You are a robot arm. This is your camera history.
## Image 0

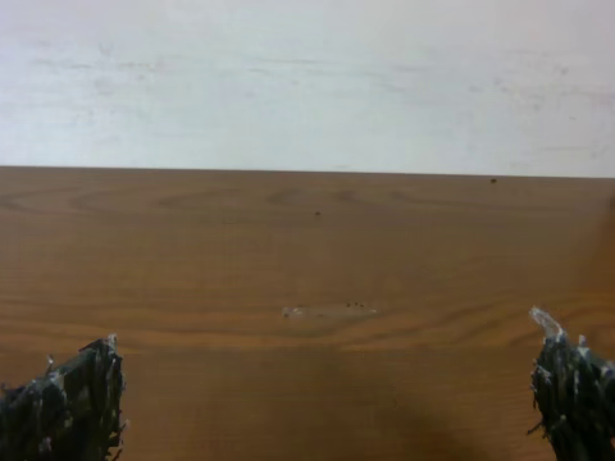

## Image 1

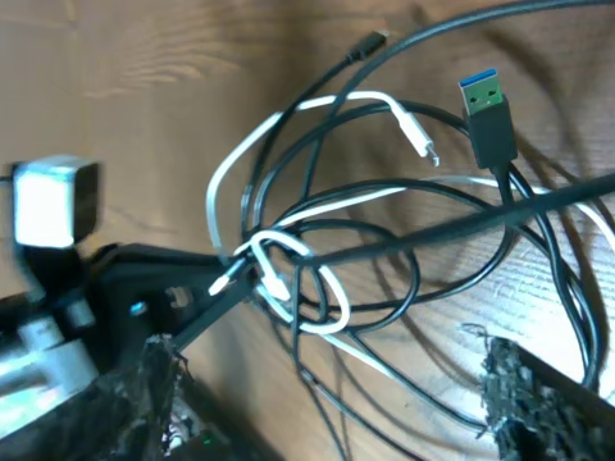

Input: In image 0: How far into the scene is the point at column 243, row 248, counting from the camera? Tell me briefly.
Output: Roughly 0.44 m from the viewpoint.
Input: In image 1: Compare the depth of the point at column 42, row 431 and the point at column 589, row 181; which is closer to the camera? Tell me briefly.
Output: The point at column 42, row 431 is closest.
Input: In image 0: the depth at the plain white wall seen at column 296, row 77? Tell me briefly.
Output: About 0.54 m from the camera.
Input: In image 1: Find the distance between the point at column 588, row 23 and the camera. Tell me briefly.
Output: The point at column 588, row 23 sits about 0.17 m away.
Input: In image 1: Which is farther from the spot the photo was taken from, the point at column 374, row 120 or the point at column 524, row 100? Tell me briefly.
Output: That would be the point at column 374, row 120.
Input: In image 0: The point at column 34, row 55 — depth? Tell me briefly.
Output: Maybe 0.51 m.
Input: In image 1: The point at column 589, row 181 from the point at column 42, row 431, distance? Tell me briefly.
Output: I'd say 0.20 m.
